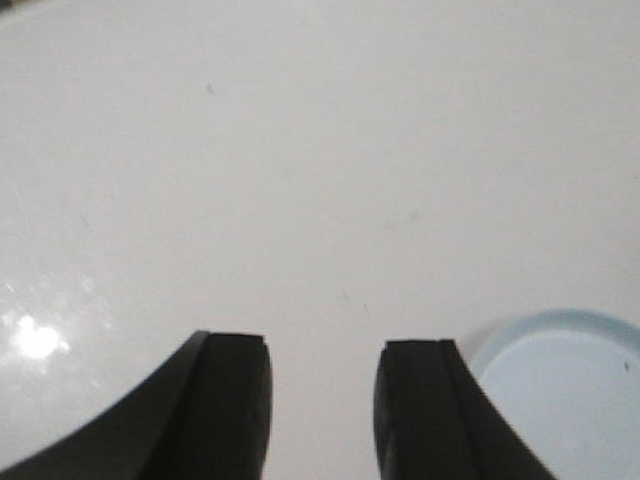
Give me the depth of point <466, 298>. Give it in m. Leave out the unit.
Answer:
0.501
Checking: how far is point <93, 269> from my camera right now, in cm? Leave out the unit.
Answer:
50.3
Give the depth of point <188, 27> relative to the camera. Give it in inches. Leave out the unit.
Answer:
24.7
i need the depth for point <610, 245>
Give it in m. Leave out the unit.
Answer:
0.526
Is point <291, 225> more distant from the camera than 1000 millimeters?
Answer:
nope
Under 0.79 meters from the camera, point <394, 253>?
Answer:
yep
